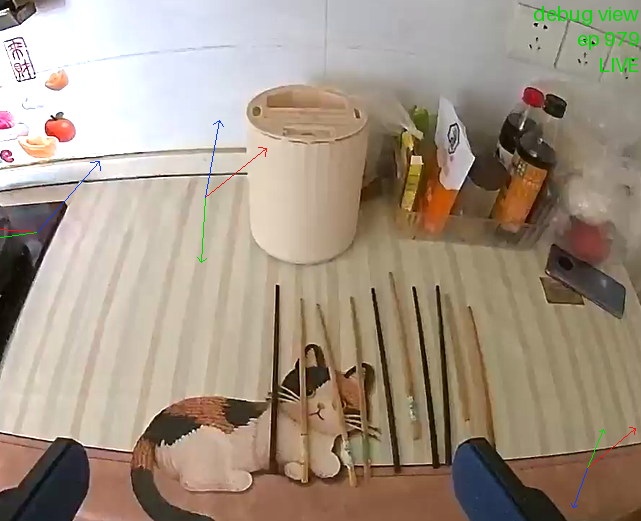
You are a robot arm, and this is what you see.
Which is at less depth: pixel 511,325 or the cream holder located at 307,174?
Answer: the cream holder located at 307,174
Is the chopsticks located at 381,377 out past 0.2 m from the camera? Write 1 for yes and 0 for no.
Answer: 1
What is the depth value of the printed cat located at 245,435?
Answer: 0.431 m
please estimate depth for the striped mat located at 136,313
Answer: 0.515 m
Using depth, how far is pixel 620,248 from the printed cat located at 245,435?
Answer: 0.603 m
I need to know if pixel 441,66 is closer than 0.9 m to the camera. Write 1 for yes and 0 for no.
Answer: 1
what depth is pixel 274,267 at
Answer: 0.573 m
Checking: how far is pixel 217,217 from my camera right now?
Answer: 0.625 m
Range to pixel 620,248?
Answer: 0.572 m
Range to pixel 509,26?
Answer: 0.512 m
